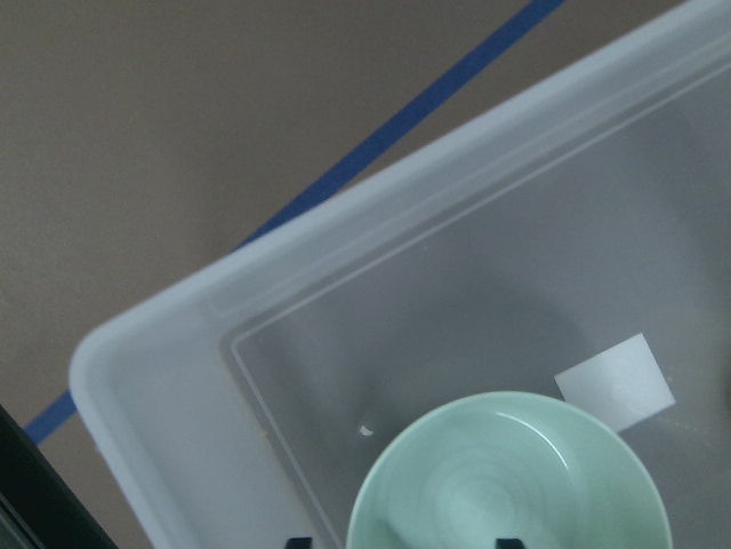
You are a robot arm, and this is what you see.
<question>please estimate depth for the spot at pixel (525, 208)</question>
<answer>approx. 24.4 centimeters</answer>
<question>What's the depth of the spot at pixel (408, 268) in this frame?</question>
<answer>approx. 24.3 centimeters</answer>
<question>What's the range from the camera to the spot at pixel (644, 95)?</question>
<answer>approx. 24.3 centimeters</answer>
